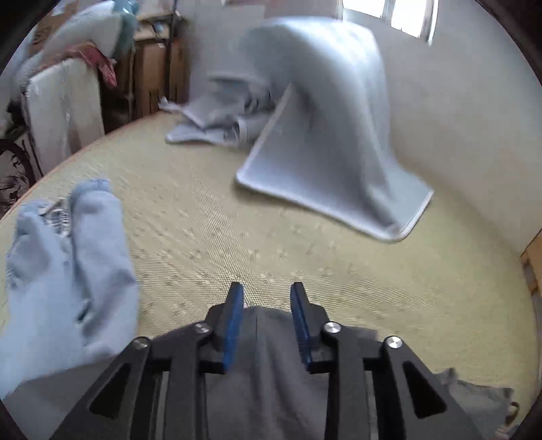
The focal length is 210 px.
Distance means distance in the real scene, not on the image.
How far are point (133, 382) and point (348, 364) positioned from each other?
0.07m

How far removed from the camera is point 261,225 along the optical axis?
30.9 cm

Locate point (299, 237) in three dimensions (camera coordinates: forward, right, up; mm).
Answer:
(306, 47, -3)

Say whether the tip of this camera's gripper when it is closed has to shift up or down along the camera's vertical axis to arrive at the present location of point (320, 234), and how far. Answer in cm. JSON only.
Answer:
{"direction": "up", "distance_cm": 3.7}

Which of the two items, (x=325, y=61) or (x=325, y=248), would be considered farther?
(x=325, y=61)

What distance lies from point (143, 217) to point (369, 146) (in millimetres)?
430

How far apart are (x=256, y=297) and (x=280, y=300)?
2.9 cm

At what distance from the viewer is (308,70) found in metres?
0.38

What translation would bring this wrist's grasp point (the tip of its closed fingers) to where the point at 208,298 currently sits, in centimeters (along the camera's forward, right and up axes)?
(9.2, -6.8, -3.5)

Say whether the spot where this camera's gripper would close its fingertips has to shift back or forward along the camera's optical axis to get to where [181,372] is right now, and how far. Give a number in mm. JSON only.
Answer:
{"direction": "back", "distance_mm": 78}

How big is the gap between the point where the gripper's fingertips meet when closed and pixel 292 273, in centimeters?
13.8

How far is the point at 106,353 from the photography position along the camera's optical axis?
0.373ft

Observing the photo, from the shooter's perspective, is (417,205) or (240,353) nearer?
(240,353)

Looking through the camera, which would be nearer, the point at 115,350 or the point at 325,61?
the point at 115,350

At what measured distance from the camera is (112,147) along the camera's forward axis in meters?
0.42

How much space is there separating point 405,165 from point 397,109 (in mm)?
233

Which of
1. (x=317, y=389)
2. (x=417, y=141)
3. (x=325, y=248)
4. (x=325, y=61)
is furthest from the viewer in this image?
(x=417, y=141)

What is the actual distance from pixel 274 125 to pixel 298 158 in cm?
11.1

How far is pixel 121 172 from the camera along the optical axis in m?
0.35

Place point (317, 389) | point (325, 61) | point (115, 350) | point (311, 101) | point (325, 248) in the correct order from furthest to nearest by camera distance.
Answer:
point (311, 101)
point (325, 61)
point (325, 248)
point (317, 389)
point (115, 350)

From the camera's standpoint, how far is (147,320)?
0.617ft

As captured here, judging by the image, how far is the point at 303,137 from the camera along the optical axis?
0.47 metres

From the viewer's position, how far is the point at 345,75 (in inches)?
13.18

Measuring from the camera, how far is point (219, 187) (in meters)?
0.36

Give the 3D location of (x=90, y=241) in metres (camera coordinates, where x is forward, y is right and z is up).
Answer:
(0.187, -0.217, -0.008)

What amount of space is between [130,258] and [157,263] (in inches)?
1.65

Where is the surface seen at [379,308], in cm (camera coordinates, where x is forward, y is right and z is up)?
(24.4, 15.3, -10.1)
